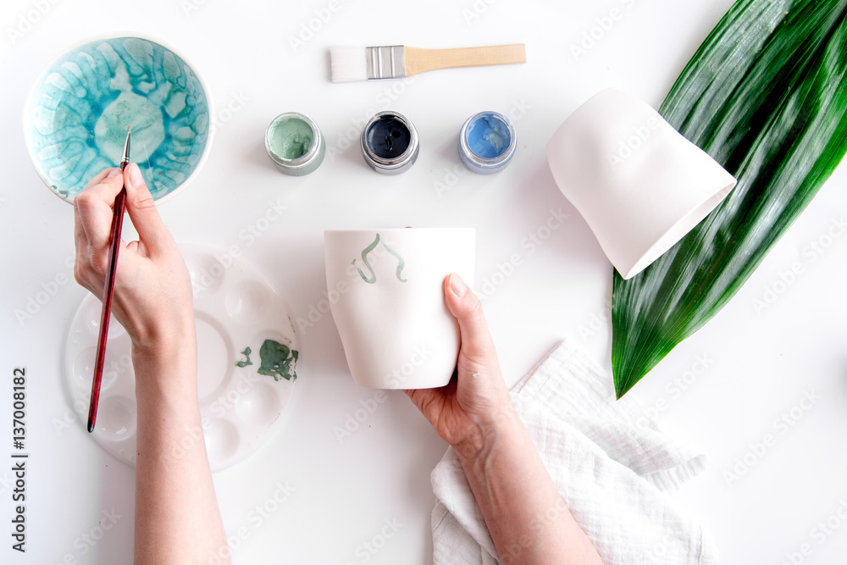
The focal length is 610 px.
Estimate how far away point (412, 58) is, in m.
0.463
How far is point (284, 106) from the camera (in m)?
0.468
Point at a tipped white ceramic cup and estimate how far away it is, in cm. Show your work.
Position in the image: (633, 177)
Edges: (571, 114), (686, 233)
Span in the image = sqrt((686 - 571)^2 + (233 - 114)^2) = 165 px
Real span: about 11.1 cm
Distance from the camera = focal length * real span / span in the image = 610 * 11.1 / 165 = 41.0 cm
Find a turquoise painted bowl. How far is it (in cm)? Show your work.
Position in the image: (113, 104)
Edges: (24, 121), (210, 111)
Span in the image = sqrt((210 - 24)^2 + (121 - 111)^2) = 186 px
Real span: about 13.3 cm
Distance from the camera = focal length * real span / span in the image = 610 * 13.3 / 186 = 43.6 cm
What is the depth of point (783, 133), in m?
0.452
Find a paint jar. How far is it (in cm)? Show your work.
Position in the image: (390, 143)
Edges: (384, 111), (395, 174)
Span in the image = sqrt((395 - 384)^2 + (174 - 111)^2) = 64 px
Real span: about 4.7 cm
Distance from the camera = focal length * real span / span in the image = 610 * 4.7 / 64 = 44.8 cm
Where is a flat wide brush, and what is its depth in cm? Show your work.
Position in the image: (416, 60)
Edges: (331, 65), (524, 53)
Span in the image = sqrt((524 - 331)^2 + (65 - 53)^2) = 193 px
Real span: about 14.6 cm
Distance from the camera = focal length * real span / span in the image = 610 * 14.6 / 193 = 46.1 cm
